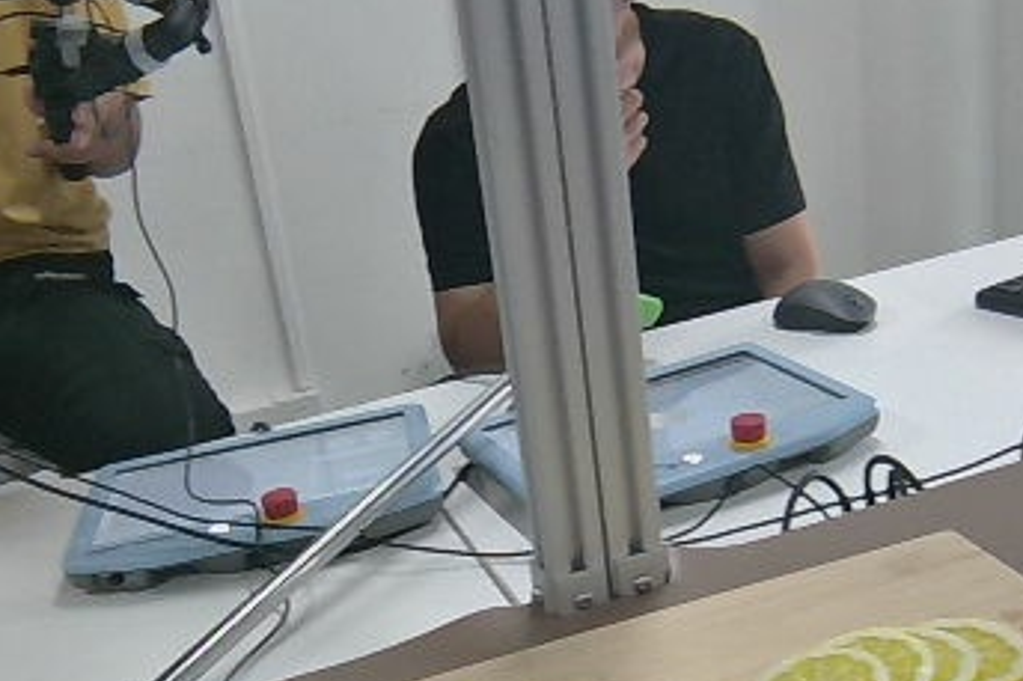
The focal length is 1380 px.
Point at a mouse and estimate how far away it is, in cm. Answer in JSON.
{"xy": [822, 304], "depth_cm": 137.1}
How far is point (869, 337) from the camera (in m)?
1.337
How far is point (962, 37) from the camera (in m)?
2.499
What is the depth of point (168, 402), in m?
1.411
